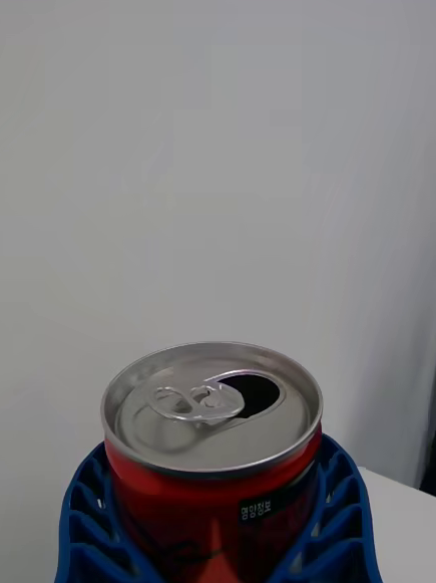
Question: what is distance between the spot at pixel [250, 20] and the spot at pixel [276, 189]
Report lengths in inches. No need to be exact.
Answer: The estimated distance from the spot at pixel [276, 189] to the spot at pixel [250, 20] is 5 inches.

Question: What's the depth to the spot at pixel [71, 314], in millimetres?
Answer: The spot at pixel [71, 314] has a depth from the camera of 214 millimetres.

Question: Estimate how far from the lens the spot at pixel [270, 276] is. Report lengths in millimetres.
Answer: The camera is separated from the spot at pixel [270, 276] by 374 millimetres.

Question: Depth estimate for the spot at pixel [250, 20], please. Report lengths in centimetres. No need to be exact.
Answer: The spot at pixel [250, 20] sits 30 centimetres from the camera.

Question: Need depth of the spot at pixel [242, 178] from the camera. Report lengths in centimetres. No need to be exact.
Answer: Looking through the camera, the spot at pixel [242, 178] is about 32 centimetres away.

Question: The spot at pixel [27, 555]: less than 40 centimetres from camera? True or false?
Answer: True.

